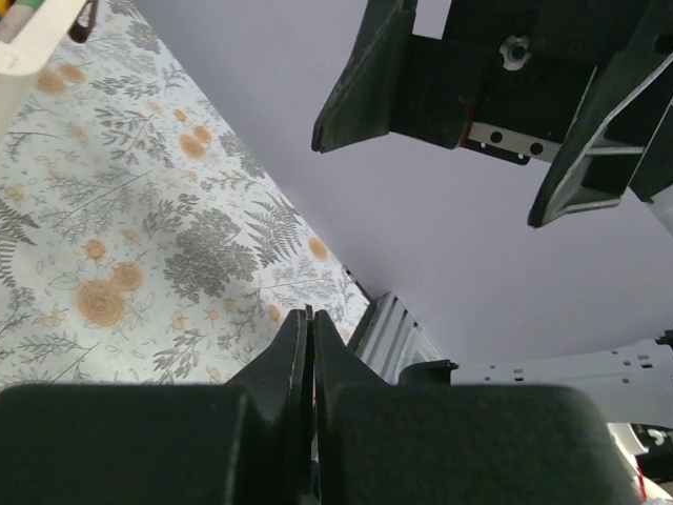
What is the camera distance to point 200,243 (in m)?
0.525

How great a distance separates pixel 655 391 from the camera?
1.246ft

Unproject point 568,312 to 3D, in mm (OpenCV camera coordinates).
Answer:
(373, 98, 740)

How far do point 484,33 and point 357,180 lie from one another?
0.531 m

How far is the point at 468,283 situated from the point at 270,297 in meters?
0.366

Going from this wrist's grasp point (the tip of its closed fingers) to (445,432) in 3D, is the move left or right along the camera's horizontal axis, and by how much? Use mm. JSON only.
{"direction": "right", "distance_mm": 16}

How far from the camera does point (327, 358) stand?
97 millimetres

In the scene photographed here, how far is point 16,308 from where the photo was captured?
339 mm

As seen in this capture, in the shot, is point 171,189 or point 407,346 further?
point 407,346

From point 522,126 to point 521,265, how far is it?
548 mm

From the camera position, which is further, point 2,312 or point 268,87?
point 268,87

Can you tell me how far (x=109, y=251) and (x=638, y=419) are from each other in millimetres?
498

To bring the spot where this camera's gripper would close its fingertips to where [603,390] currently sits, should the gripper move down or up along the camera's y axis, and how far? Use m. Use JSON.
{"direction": "down", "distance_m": 0.100}

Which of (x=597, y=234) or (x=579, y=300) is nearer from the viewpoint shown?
(x=597, y=234)

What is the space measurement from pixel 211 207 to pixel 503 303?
0.500 meters

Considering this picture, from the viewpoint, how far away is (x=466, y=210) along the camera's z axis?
0.723 m

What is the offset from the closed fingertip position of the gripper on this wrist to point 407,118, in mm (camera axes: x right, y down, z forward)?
(46, -92, 94)

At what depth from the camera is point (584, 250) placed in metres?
0.693

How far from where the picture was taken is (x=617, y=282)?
697 millimetres

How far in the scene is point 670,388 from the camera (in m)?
0.375

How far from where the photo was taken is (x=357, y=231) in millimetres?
793

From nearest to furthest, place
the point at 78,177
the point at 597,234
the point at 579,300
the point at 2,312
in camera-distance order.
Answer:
the point at 2,312 < the point at 78,177 < the point at 597,234 < the point at 579,300

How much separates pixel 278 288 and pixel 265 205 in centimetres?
13.9

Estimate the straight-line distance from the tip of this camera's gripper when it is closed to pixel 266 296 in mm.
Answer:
426

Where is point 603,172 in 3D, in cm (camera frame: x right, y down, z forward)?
(11.4, -3.4, 19.7)

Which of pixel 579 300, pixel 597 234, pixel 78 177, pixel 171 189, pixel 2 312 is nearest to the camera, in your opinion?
pixel 2 312

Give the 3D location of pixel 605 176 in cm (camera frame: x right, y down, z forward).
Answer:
(11.5, -3.3, 19.8)
